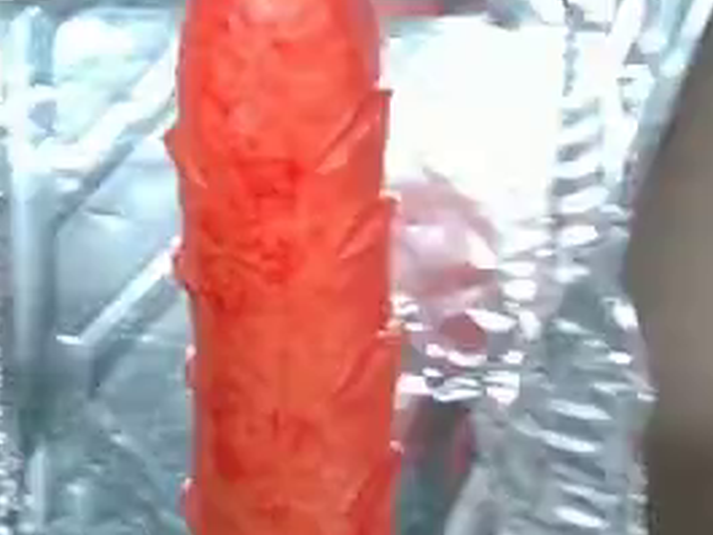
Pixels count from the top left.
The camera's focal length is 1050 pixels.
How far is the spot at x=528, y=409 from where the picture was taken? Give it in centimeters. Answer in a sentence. From the viewpoint of this photo, the spot at x=528, y=409 is 18.4cm away.
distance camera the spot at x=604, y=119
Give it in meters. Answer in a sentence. From the viewpoint of this photo, the spot at x=604, y=119 is 0.169m away.
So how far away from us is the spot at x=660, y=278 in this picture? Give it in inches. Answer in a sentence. The range from the camera to the spot at x=660, y=278 is 8.1in.
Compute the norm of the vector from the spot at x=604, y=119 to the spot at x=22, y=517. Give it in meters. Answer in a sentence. The actual distance between the spot at x=604, y=119 and the spot at x=22, y=517 is close to 0.133m.
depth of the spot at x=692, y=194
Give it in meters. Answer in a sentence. In camera coordinates, the spot at x=692, y=194 has a depth of 0.204m.
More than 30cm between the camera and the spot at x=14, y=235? No
